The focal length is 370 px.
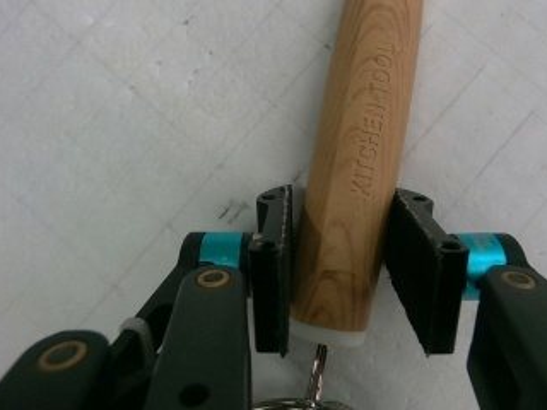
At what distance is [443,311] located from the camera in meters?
0.068

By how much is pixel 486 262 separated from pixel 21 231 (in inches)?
5.01

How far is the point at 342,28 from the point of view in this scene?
0.103 meters

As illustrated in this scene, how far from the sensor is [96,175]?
11.6cm

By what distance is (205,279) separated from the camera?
72 millimetres

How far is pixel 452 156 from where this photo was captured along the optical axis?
10.4 centimetres

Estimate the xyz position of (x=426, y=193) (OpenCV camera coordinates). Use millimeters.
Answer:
(44, -3, 105)

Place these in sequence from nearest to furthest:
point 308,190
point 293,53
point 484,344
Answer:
point 484,344 → point 308,190 → point 293,53

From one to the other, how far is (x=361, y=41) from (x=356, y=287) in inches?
2.55

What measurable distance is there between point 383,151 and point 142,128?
2.80 inches

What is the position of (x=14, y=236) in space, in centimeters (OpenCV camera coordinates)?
(-7.8, 1.0, 11.8)

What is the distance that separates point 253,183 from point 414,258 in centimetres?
5.3

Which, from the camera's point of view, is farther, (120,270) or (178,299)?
(120,270)

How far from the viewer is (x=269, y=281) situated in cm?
7.2

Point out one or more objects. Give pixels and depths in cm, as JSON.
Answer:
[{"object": "pale wooden handle", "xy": [351, 171], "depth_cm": 9.6}]

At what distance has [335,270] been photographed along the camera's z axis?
0.304ft

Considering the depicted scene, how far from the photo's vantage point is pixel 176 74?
114 mm

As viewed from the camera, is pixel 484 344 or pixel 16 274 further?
pixel 16 274
